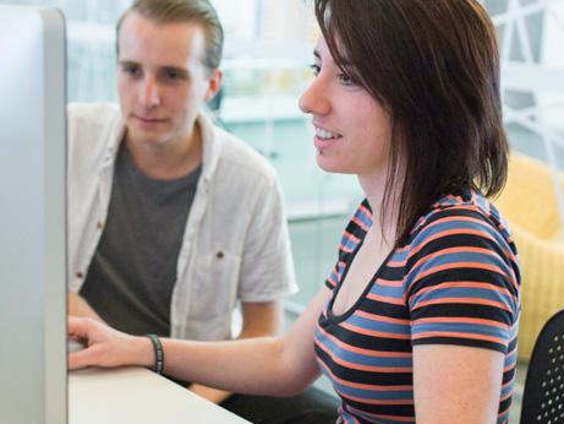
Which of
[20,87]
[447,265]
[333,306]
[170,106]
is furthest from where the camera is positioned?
[170,106]

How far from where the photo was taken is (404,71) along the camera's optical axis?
1443mm

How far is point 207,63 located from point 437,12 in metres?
1.00

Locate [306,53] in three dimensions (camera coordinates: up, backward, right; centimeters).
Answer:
(56, -402, 8)

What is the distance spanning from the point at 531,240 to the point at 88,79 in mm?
2588

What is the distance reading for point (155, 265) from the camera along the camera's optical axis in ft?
7.64

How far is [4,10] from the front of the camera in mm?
889

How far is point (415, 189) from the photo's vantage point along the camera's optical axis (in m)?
1.47

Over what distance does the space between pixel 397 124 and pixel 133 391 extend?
0.53 meters

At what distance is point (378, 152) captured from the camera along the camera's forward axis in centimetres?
149

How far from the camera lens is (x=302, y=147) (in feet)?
15.8

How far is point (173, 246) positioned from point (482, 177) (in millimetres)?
930

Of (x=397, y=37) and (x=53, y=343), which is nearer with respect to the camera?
(x=53, y=343)

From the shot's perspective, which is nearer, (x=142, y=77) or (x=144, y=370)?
(x=144, y=370)

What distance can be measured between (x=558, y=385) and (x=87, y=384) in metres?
0.68

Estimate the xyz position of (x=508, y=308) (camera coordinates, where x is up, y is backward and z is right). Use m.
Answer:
(-0.11, -1.32, 0.26)

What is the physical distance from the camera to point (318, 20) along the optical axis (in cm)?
151

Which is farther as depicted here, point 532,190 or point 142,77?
point 532,190

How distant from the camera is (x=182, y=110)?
2298 mm

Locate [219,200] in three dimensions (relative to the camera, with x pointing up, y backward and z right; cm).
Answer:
(2, -233, -13)

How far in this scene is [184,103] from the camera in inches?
90.4

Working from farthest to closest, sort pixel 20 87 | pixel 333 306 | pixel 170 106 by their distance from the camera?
pixel 170 106 > pixel 333 306 > pixel 20 87

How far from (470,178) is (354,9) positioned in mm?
268
